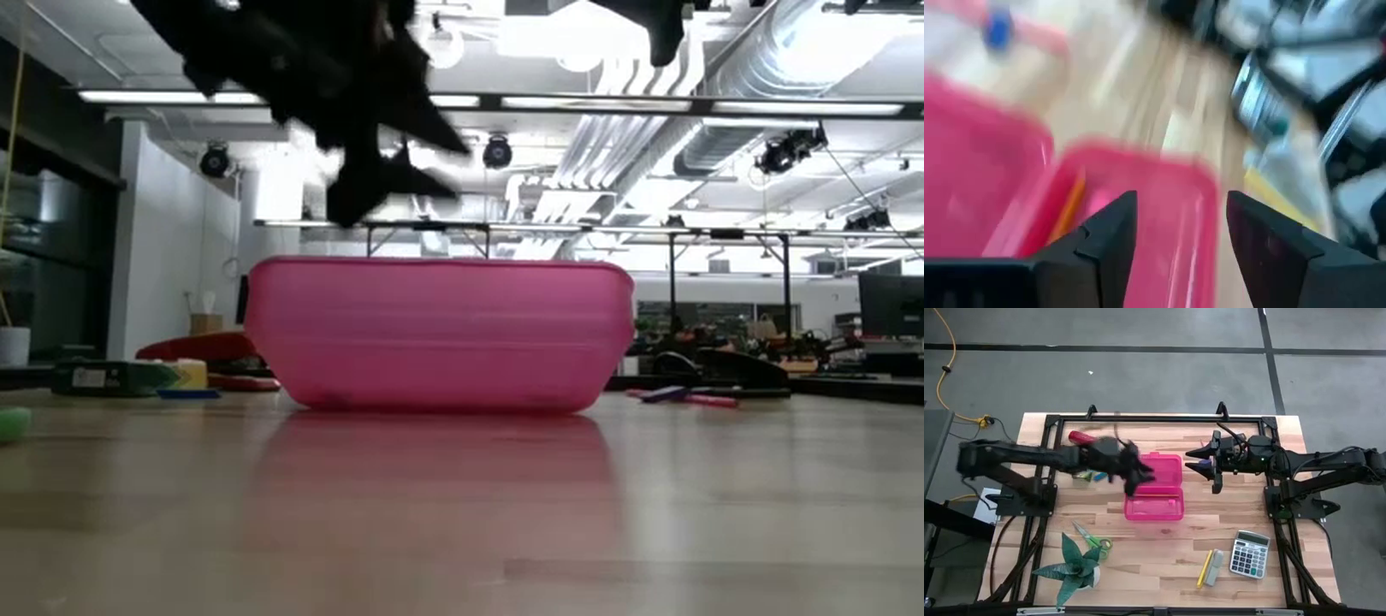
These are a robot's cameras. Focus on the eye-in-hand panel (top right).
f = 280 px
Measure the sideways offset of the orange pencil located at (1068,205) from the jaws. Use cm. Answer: Left by 9.5 cm.
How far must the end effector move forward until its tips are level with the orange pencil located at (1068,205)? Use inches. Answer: About 4.8 in.
